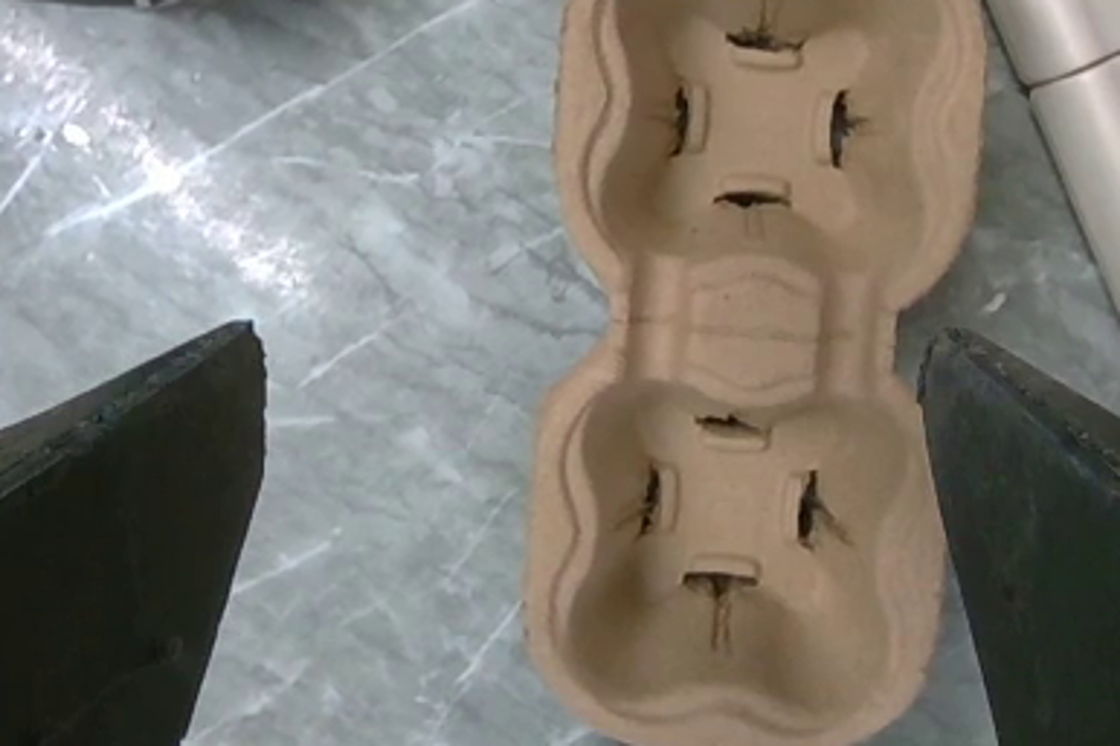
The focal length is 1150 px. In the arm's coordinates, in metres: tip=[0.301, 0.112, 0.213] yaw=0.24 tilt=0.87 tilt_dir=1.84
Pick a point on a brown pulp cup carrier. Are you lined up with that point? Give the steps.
Brown pulp cup carrier: pixel (752, 320)
Where the gripper would land, going straight down: (640, 281)
Error right in the image: about 0.028 m
Error up in the image: about -0.009 m
Image right, in the arm's axes = (cos(yaw), sin(yaw)) = (cos(0.24), sin(0.24)) = (0.971, 0.238)
Image up, in the arm's axes = (-sin(yaw), cos(yaw)) = (-0.238, 0.971)
Move = error right * image right + error up * image up = 0.028 * (0.971, 0.238) + (-0.009) * (-0.238, 0.971) = (0.029, -0.002) m
Target = tip + move = (0.301, 0.112) + (0.029, -0.002) = (0.330, 0.110) m
Distance to move = sqrt(0.029^2 + (-0.002)^2) = 0.029 m
Lined up (within 0.02 m)? 0.029 >= 0.02, so no
